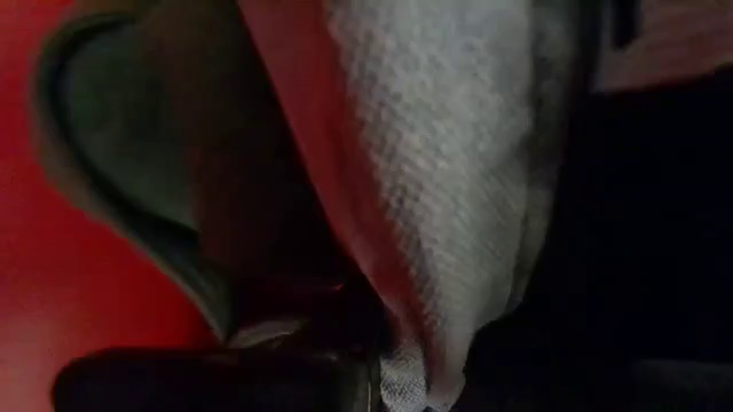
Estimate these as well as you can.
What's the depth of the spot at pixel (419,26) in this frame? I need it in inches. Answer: 2.2 in
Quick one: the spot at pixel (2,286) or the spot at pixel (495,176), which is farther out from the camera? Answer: the spot at pixel (2,286)
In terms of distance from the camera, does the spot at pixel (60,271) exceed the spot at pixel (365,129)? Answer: yep
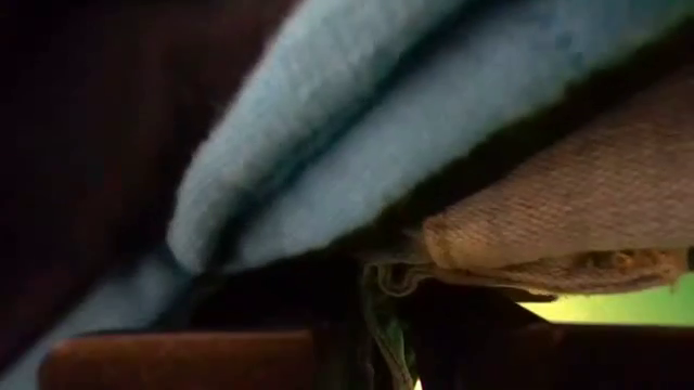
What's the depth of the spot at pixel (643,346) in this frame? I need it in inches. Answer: 1.4 in
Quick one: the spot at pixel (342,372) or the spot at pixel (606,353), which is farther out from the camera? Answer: the spot at pixel (342,372)
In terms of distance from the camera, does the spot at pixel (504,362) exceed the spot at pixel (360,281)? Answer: nope
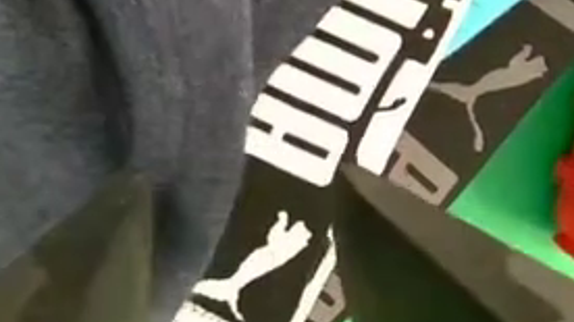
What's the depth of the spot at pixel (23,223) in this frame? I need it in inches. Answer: 4.9 in
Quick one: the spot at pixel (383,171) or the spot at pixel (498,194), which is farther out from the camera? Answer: the spot at pixel (498,194)
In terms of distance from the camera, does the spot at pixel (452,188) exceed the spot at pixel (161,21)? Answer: yep
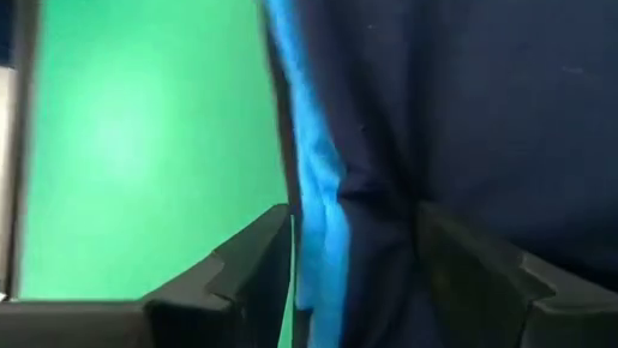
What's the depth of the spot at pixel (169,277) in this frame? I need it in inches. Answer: 7.7 in
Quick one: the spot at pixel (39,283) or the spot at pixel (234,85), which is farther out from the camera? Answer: the spot at pixel (39,283)
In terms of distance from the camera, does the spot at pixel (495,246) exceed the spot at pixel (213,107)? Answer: nope
